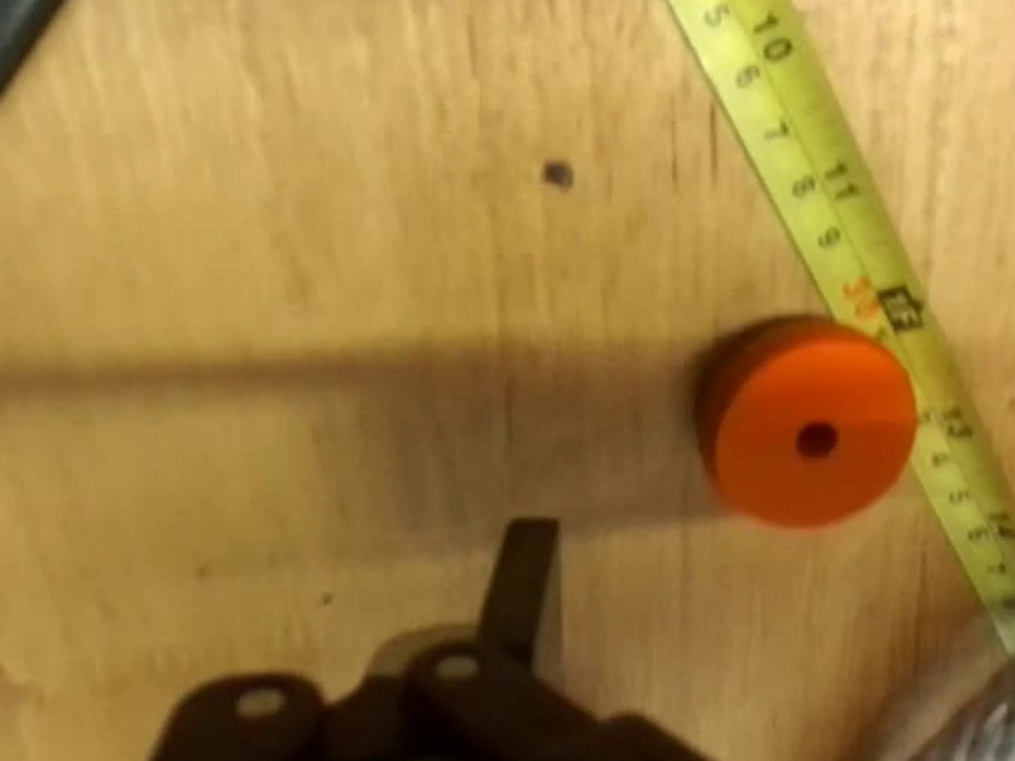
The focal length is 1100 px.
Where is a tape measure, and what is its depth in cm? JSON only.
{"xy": [730, 39], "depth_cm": 15.7}
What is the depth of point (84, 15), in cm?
14.0
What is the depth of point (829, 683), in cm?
21.7
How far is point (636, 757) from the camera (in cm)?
9.3
